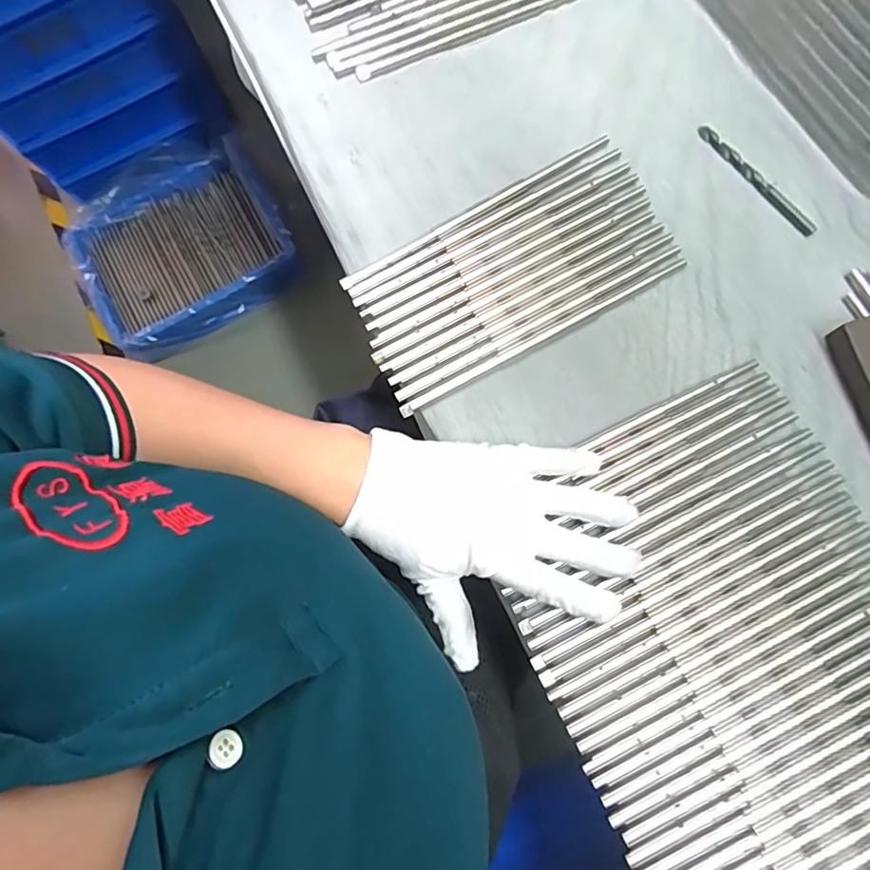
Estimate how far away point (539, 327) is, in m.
0.35
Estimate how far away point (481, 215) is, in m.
0.36
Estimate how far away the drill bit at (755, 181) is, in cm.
36.8
